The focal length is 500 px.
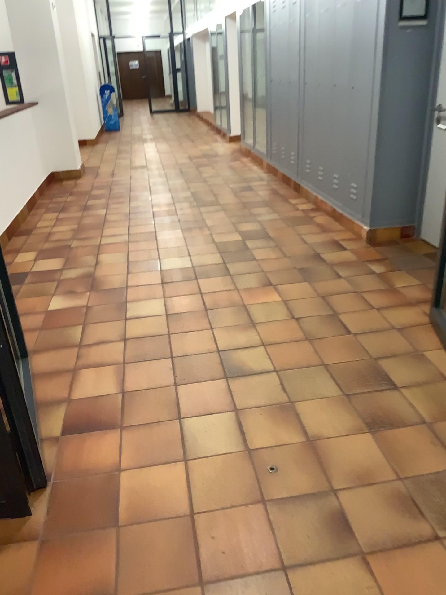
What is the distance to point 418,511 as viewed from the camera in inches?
64.1

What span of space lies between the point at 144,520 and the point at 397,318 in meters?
1.83

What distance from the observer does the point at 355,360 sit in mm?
2467

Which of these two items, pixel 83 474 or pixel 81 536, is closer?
pixel 81 536

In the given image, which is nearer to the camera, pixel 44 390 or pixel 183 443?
pixel 183 443

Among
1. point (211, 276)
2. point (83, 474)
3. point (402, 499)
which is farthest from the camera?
point (211, 276)

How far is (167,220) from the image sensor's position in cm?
480

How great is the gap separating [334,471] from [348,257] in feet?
7.23

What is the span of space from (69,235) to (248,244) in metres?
1.68

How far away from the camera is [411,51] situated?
3527mm

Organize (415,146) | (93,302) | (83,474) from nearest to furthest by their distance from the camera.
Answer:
(83,474), (93,302), (415,146)

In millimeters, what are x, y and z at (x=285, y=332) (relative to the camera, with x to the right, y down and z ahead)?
(353, 229, 2750)

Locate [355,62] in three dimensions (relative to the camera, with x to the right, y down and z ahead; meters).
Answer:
(1.05, -1.80, 3.91)

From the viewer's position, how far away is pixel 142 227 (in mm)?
4641

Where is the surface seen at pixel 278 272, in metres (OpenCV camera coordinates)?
(0.41, -0.14, 3.55)

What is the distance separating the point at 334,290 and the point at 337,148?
1781 millimetres

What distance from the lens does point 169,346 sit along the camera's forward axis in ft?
8.73

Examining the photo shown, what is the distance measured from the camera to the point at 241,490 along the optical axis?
174 centimetres

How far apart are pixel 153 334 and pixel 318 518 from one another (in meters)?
1.44

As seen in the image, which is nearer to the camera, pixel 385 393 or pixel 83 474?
pixel 83 474

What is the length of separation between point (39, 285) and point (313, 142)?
2.95m

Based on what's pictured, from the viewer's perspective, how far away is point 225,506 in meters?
1.68

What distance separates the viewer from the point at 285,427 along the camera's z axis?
2.03 m
